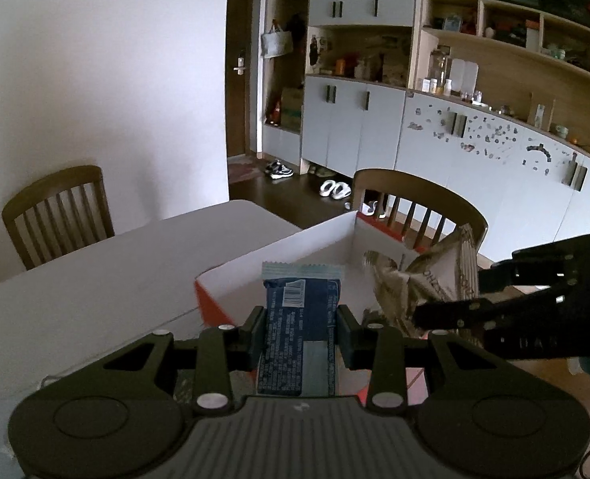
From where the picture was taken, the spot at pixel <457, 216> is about 74cm away.
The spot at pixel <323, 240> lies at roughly 44cm from the camera.
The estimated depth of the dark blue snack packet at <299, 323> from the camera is 14cm.
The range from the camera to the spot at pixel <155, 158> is 113cm.
